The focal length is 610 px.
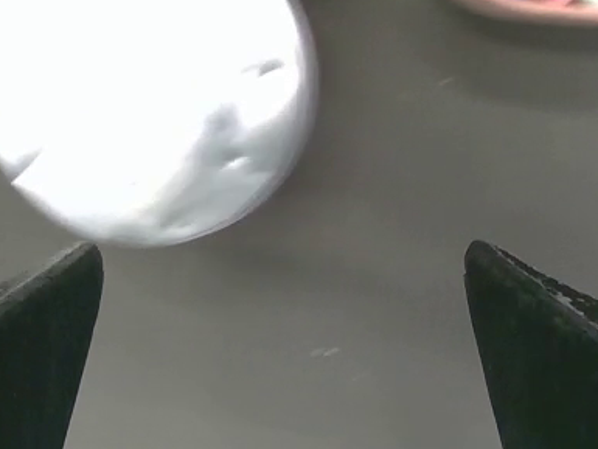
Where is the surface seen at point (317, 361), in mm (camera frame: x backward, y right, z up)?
(-236, 7, -52)

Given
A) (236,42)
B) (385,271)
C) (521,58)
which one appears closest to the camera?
(236,42)

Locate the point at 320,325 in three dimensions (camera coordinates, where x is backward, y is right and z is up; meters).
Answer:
(-0.233, 0.008, -0.038)

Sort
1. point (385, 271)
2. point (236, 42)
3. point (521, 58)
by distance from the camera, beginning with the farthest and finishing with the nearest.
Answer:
1. point (385, 271)
2. point (521, 58)
3. point (236, 42)

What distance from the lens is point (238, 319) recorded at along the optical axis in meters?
0.234

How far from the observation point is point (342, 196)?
22.0 centimetres

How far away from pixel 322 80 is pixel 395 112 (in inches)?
1.11

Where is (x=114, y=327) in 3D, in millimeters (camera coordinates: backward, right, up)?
(-237, -71, -39)

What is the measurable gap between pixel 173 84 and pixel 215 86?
1.0cm

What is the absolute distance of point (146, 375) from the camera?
241 millimetres

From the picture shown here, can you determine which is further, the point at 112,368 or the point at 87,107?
the point at 112,368

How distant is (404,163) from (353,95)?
0.030 meters

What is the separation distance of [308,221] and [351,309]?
0.038 metres

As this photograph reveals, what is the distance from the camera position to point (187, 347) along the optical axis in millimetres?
237

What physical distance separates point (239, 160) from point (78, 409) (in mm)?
149

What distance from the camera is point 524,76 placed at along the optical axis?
0.680 feet

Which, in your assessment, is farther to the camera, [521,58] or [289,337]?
[289,337]

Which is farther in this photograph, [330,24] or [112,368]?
[112,368]

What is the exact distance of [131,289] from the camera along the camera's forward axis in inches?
9.16

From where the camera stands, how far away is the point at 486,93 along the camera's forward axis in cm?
20.9

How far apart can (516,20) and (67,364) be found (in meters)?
0.174

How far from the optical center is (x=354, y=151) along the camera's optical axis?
0.216 m

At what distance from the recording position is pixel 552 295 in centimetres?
11.7
